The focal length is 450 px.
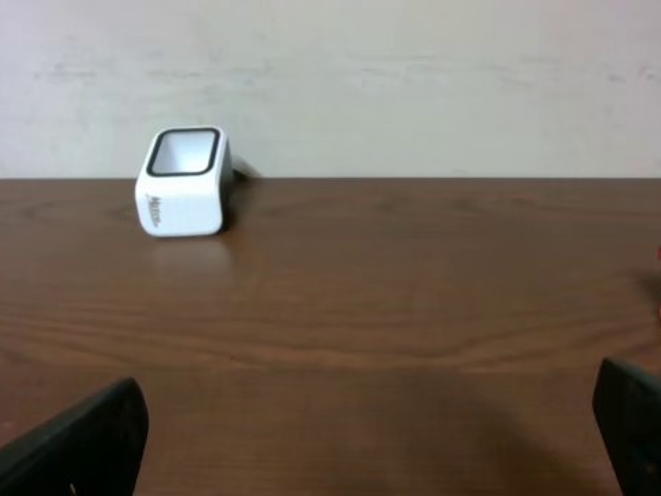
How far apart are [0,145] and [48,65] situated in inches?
5.95

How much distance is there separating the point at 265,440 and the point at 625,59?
55.7 centimetres

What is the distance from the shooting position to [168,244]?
19.13 inches

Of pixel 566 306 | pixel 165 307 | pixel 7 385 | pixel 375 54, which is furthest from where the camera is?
pixel 375 54

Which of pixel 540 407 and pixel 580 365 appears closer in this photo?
pixel 540 407

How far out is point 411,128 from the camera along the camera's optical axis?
56.6cm

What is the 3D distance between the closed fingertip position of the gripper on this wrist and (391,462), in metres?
0.189

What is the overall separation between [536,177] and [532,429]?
405 mm

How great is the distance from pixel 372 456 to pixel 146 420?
0.193 metres

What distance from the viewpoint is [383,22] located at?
504 millimetres

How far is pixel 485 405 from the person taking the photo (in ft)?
0.938

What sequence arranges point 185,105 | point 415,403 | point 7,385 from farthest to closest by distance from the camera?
point 185,105 → point 7,385 → point 415,403

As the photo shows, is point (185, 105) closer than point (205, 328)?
No

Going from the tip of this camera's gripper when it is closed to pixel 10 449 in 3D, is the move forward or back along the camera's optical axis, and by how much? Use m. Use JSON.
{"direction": "back", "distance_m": 0.024}

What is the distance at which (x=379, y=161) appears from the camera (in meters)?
0.595

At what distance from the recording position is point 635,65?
1.633ft

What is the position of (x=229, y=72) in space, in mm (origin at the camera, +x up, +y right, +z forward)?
(216, -123, 554)

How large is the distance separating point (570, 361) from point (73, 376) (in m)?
0.360

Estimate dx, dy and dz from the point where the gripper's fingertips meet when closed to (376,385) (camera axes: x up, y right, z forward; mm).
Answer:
(-60, 26, 212)

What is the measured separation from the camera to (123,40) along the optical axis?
0.548 meters

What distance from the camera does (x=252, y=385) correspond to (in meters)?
0.315

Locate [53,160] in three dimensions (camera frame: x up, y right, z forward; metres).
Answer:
(0.123, -0.387, 0.645)

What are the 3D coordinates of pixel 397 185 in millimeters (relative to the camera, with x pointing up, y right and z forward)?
(83, 89, 588)

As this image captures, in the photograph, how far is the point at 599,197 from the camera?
533 millimetres

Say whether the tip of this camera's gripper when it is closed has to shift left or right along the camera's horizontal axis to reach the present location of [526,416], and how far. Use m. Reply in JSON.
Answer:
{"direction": "right", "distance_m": 0.119}

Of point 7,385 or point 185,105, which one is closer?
point 7,385

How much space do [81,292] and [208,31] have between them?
327 mm
